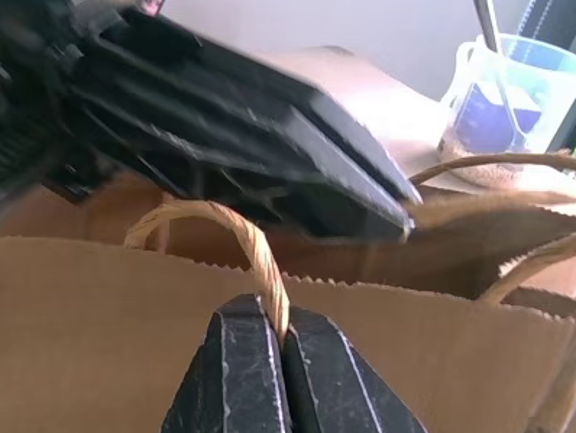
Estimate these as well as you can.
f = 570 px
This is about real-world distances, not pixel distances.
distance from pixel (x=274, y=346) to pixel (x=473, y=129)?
0.48 m
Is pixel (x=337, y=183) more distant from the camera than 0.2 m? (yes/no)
no
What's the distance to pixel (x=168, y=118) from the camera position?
0.11 m
